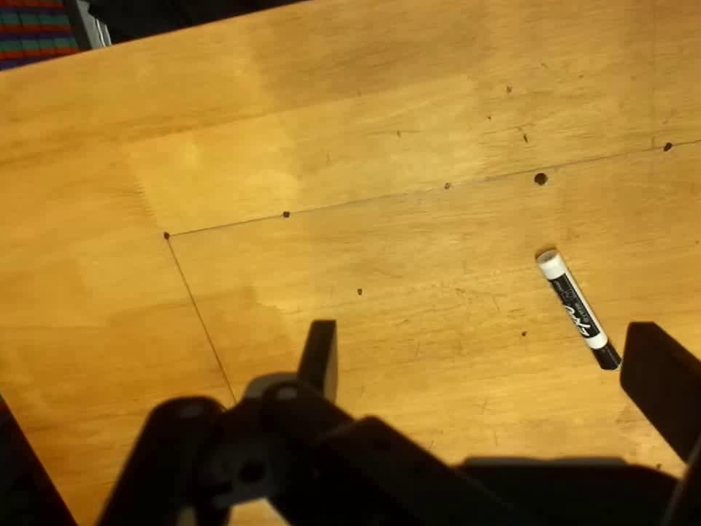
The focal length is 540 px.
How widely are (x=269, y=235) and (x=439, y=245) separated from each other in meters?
0.137

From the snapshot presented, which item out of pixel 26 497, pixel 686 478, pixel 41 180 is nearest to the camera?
pixel 686 478

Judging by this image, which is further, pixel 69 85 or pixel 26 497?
pixel 26 497

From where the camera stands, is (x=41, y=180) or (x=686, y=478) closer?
(x=686, y=478)

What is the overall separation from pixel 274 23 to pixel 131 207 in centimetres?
18.6

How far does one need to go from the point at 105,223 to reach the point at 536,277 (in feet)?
1.159

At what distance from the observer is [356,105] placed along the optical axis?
384 mm

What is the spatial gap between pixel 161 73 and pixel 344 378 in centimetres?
29.1

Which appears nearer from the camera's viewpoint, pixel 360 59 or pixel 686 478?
pixel 686 478

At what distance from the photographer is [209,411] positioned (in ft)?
0.359

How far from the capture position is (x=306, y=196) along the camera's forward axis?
0.419m

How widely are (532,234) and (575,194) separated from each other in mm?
43

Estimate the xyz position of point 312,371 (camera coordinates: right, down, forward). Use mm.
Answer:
(-9, 26, 127)

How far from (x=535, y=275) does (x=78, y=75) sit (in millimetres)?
376

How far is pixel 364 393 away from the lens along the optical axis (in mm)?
494

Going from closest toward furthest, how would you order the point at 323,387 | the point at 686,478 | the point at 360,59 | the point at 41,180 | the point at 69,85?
the point at 686,478, the point at 323,387, the point at 360,59, the point at 69,85, the point at 41,180

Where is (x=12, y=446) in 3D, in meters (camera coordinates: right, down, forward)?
(-0.458, 0.249, 0.755)

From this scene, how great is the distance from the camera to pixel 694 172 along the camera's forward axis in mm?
373

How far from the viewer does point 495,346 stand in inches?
17.96

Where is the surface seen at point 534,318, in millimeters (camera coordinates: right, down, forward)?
(154, 46, 439)

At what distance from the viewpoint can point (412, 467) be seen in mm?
85

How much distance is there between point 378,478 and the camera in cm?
8.3

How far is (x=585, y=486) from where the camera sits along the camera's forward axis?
88 millimetres
